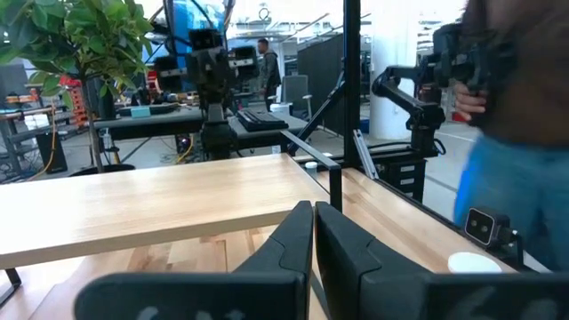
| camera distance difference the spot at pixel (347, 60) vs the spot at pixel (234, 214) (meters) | 0.479 |
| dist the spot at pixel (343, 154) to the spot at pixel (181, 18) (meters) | 0.501 |
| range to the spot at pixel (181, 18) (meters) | 0.497 |
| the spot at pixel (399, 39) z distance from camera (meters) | 2.760 |
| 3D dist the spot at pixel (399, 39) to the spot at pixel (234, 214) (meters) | 3.007 |
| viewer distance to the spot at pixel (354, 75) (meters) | 0.758 |
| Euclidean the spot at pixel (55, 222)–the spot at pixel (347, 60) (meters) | 0.688 |
